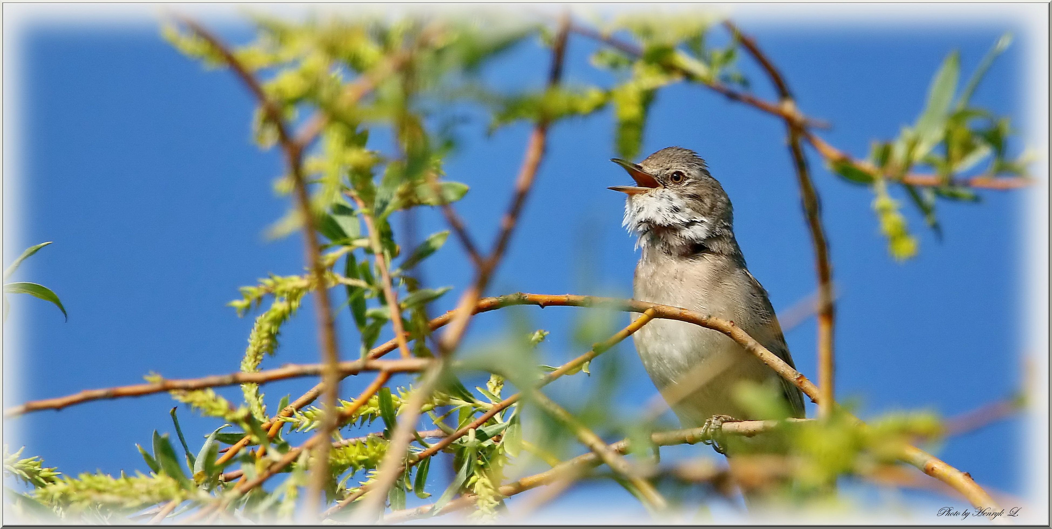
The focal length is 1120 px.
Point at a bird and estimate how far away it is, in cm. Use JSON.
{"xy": [700, 286], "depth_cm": 33.9}
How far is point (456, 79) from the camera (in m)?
0.149
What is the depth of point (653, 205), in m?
0.359
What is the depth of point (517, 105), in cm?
14.9
